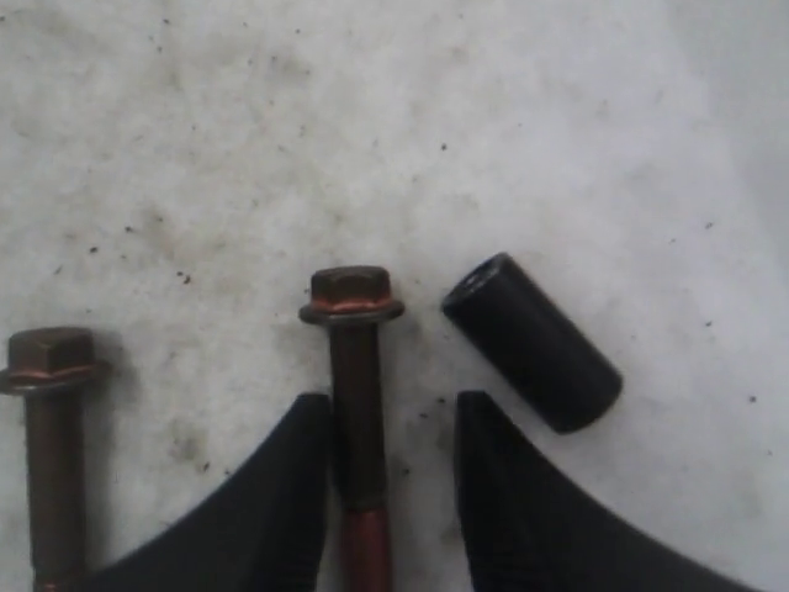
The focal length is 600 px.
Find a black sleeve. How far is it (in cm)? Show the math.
Position in the image: (533, 341)
Edge pixels: (502, 375), (565, 316)
Size in the image = sqrt((565 - 502)^2 + (375 - 316)^2) = 86 px
Real size ≈ 1.6 cm
Distance = focal length * real size / size in the image = 600 * 1.6 / 86 = 11.2 cm
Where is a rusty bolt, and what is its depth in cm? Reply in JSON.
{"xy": [350, 297], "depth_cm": 11.0}
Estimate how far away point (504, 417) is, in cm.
10.1
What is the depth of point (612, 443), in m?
0.128
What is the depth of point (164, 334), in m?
0.124
